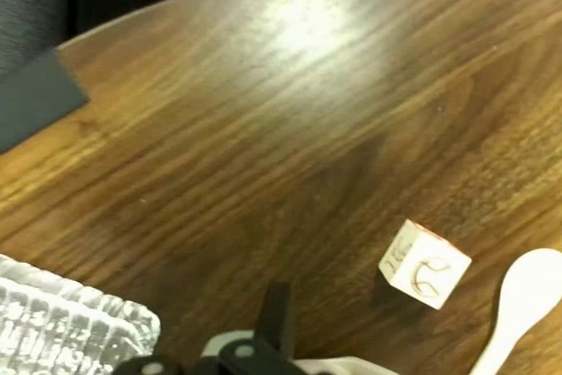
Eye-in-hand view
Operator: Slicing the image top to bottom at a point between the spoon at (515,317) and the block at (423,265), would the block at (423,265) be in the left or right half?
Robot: left
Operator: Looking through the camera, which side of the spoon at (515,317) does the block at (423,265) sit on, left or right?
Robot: left
